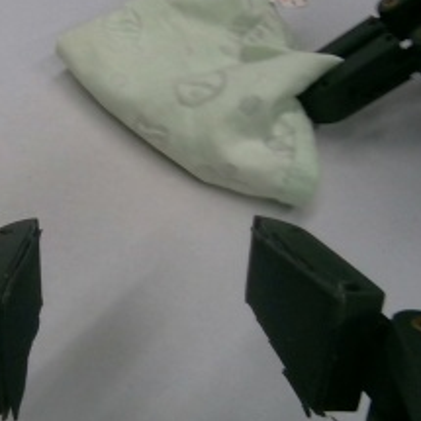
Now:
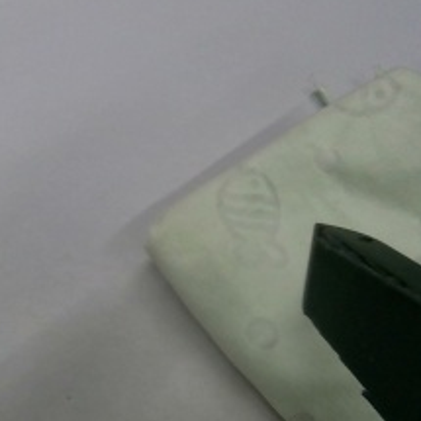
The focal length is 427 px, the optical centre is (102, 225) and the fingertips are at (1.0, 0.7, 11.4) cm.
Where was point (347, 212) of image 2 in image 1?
[183, 28]
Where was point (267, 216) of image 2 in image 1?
[133, 31]
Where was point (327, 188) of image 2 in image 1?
[171, 15]
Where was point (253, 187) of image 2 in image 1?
[124, 15]
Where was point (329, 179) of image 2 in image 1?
[173, 9]
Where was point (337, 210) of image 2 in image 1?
[177, 27]
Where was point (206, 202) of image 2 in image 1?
[95, 25]
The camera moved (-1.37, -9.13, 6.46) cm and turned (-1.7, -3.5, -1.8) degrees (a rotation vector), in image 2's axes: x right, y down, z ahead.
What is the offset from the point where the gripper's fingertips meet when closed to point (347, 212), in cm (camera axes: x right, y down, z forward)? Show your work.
In image 1: (183, 28)
Lens distortion: small
Corrected for the turn = (183, 28) rotated by (1.7, 3.5, 1.8) degrees = (218, 13)
Disparity in y = 13 − 212 = -199 px
Pixels from centre = 13 − 225 = -212 px
Depth = (focal length × move down − pixels from centre × move ahead) ÷ disparity = (427 × (-9.13) − (-212) × 6.46) ÷ (-199) = (-3898.51 − (-1369.52)) ÷ (-199) = -2528.99 ÷ (-199) = 12.7 cm
Right of the camera = (x − centre x) × depth ÷ focal length = (347 − 102) × 12.7 ÷ 427 = 7.3 cm
Down from the camera = (y − centre y) × depth ÷ focal length = (212 − 225) × 12.7 ÷ 427 = -0.4 cm
Offset = (right, down, depth) − fingertips = (7.3, -0.4, 12.7) − (1.0, 0.7, 11.4) = (6.3, -1.1, 1.3) cm
Would the fingertips close on that exact spot? no
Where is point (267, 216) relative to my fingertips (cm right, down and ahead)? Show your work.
In image 1: (133, 31)
Lens distortion: small
Corrected for the turn = (133, 31) rotated by (1.7, 3.5, 1.8) degrees = (166, 16)
Disparity in y = 16 − 216 = -200 px
Pixels from centre = 16 − 225 = -209 px
Depth = (focal length × move down − pixels from centre × move ahead) ÷ disparity = (427 × (-9.13) − (-209) × 6.46) ÷ (-200) = (-3898.51 − (-1350.14)) ÷ (-200) = -2548.37 ÷ (-200) = 12.7 cm
Right of the camera = (x − centre x) × depth ÷ focal length = (267 − 102) × 12.7 ÷ 427 = 4.9 cm
Down from the camera = (y − centre y) × depth ÷ focal length = (216 − 225) × 12.7 ÷ 427 = -0.3 cm
Offset = (right, down, depth) − fingertips = (4.9, -0.3, 12.7) − (1.0, 0.7, 11.4) = (3.9, -1.0, 1.3) cm
Would the fingertips close on that exact spot? no
